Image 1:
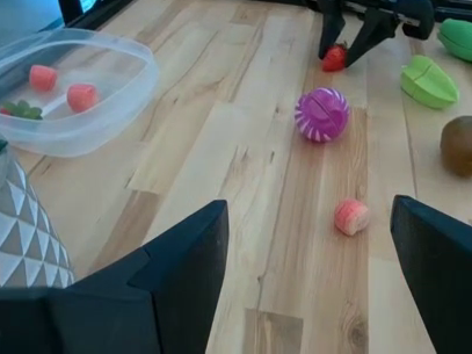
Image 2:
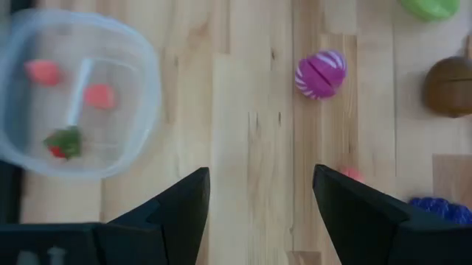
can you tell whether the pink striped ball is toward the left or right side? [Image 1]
right

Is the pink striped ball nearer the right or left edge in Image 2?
right

